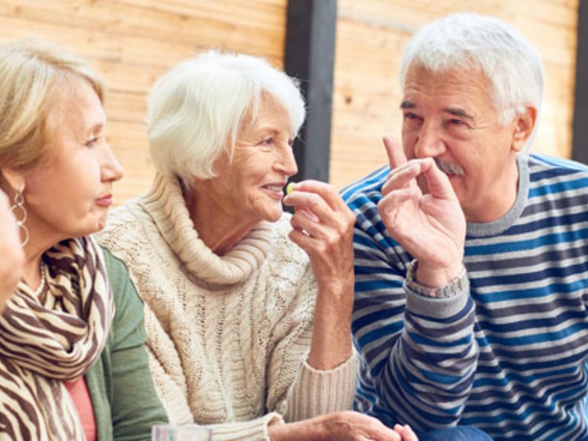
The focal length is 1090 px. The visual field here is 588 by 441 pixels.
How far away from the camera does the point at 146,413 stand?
1835mm

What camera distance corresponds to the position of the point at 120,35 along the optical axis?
3.83 metres

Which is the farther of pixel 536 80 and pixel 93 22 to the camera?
pixel 93 22

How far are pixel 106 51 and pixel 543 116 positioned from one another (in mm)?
3159

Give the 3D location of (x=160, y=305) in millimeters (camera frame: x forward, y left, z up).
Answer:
(2078, 255, -163)

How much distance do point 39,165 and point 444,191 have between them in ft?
2.40

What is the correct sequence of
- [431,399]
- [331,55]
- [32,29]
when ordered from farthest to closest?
[331,55] → [32,29] → [431,399]

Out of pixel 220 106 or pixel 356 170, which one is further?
pixel 356 170

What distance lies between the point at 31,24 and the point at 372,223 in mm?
1836

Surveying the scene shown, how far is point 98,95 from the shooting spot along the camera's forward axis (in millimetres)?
1797

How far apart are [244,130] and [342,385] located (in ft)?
1.79

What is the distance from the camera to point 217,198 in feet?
7.24

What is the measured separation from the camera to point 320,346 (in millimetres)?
2051

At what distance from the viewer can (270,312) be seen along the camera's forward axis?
2171 millimetres

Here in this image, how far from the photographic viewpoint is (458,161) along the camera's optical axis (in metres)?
2.10

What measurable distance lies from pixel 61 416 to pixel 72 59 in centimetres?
57

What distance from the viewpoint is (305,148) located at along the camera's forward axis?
14.2 feet

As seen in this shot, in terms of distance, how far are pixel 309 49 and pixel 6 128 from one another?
271cm

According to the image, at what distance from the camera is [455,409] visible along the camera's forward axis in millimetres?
2034

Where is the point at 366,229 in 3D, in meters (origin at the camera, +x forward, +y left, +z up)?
(2.14, -0.14, -0.02)

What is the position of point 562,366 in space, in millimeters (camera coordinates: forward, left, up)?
(2155, -527, -288)

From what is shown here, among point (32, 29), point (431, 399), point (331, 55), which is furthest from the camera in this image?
point (331, 55)

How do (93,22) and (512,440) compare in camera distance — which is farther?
(93,22)
